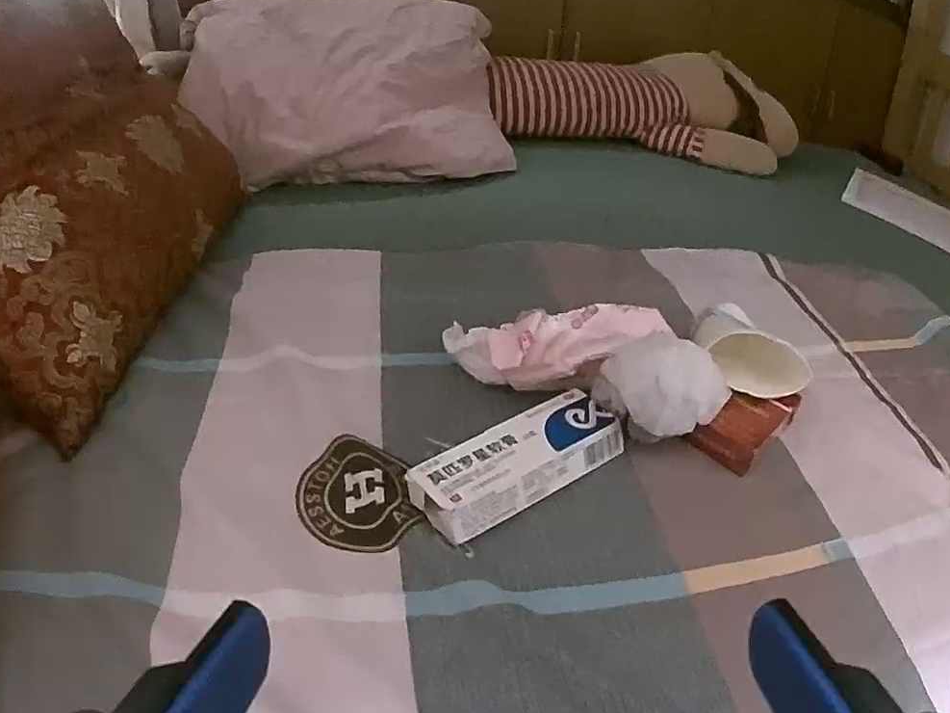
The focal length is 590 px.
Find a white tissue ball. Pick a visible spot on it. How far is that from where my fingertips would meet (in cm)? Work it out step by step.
Where the fingertips would meet: at (506, 597), depth ≈ 13.1 cm
White tissue ball: at (661, 390), depth ≈ 33.7 cm
Forward = object depth − fingertip depth = 33.7 − 13.1 = 20.6 cm
Right of the fingertips ≈ 9.0 cm
Down from the fingertips ≈ -6.5 cm
Total distance = √(forward² + right² + down²) = √(20.6² + 9.0² + (-6.5)²) = 23.4 cm
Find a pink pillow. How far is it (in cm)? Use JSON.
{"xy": [348, 92], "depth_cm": 67.8}
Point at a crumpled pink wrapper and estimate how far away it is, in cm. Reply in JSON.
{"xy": [560, 342], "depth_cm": 38.3}
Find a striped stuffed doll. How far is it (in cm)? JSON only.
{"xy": [628, 101], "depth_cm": 91.6}
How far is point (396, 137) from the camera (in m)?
0.684
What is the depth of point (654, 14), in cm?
108.6
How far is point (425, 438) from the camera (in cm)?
36.7
